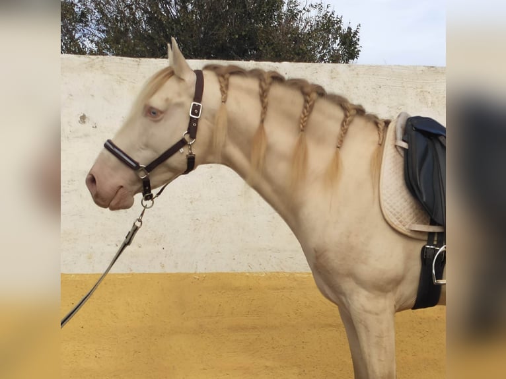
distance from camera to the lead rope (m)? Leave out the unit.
2.57

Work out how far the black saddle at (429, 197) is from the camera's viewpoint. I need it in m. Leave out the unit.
2.31

